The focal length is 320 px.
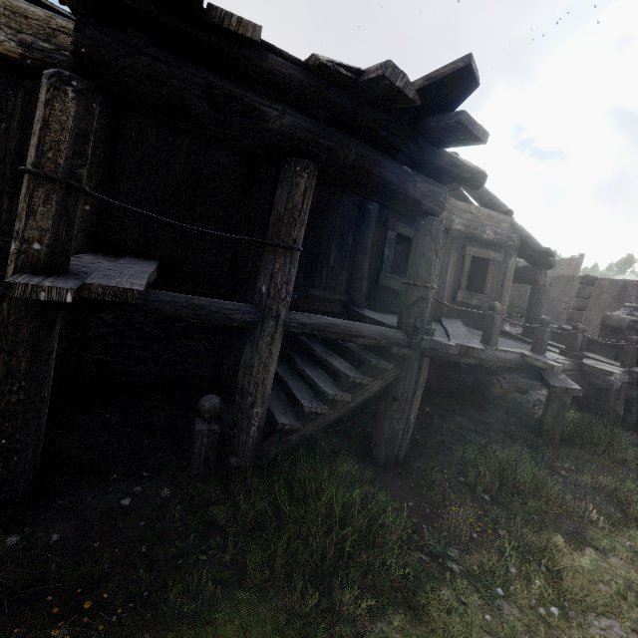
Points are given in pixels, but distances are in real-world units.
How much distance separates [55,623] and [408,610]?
9.11 ft

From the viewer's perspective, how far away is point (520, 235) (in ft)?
29.0

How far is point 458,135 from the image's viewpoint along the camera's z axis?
371 centimetres

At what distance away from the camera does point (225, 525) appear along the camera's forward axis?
333 cm

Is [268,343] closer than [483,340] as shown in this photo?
Yes

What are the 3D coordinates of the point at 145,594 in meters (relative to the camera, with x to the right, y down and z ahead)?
(-1.41, 2.23, 2.59)

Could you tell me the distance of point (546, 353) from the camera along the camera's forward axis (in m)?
6.90

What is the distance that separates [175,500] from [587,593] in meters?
4.33

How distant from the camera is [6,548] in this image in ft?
8.84

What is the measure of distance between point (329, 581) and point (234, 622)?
0.93 meters

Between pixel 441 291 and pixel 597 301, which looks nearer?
pixel 441 291

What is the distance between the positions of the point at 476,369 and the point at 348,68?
18.2 feet

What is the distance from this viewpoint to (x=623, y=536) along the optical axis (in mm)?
4359

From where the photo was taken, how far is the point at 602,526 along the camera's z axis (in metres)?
4.58

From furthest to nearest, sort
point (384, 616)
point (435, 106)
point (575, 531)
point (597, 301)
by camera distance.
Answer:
point (597, 301) → point (575, 531) → point (435, 106) → point (384, 616)

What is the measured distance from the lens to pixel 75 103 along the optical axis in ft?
9.23

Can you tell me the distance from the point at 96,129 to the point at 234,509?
17.7 ft

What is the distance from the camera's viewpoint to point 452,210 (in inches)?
302

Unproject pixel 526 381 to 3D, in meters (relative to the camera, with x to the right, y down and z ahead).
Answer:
(3.74, 1.12, 5.73)

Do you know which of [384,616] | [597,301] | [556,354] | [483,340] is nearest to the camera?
[384,616]

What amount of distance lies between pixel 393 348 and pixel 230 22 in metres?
3.98

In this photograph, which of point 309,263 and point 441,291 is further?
point 441,291

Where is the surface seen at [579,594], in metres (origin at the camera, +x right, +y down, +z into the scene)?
(2.55, 2.70, 3.12)
